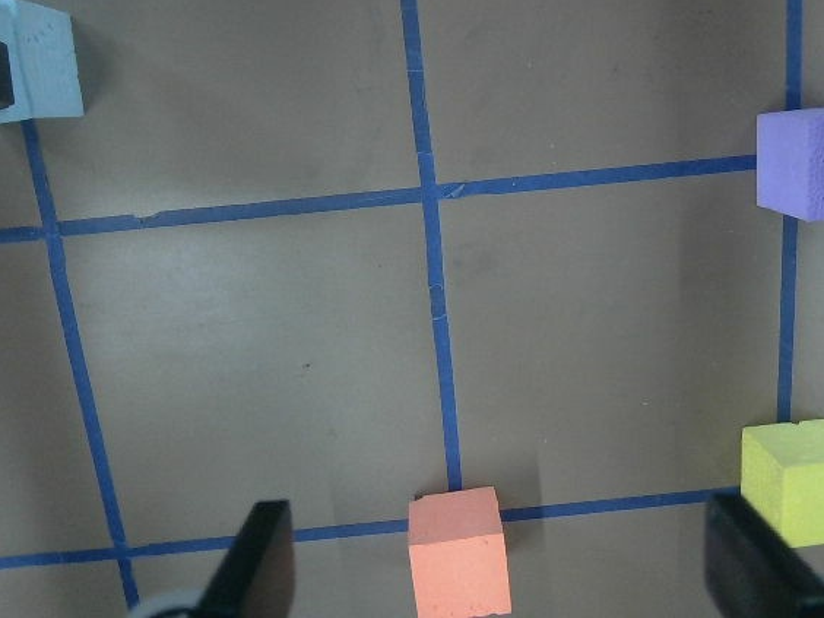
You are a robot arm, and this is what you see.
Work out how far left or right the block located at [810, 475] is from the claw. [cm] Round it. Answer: Around 22cm right.
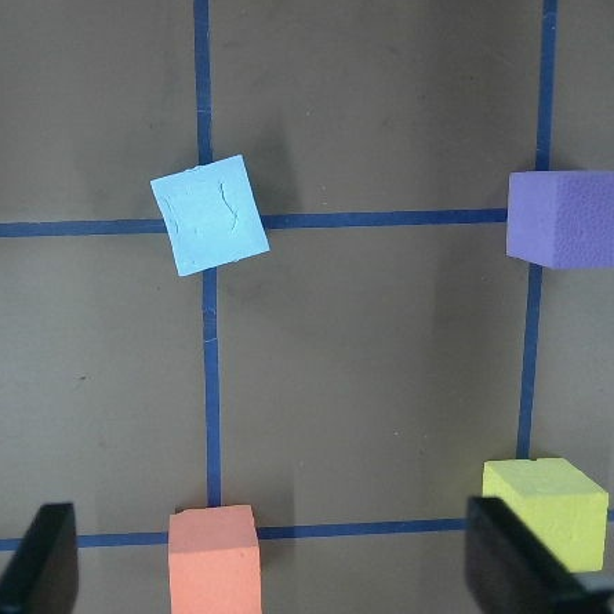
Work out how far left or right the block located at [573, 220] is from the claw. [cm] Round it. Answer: Around 20cm right.
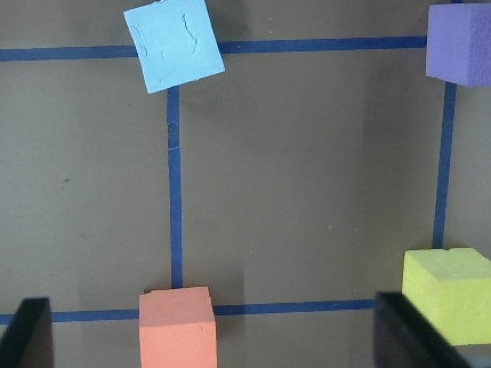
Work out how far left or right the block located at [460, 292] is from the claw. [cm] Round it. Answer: Around 22cm right.
